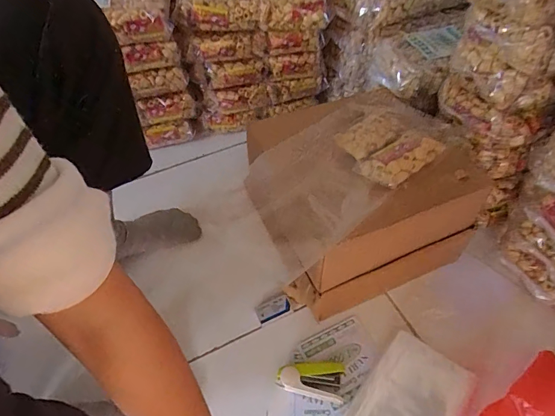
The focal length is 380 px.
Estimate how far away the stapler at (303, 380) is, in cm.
50.1
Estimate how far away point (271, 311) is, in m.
0.566
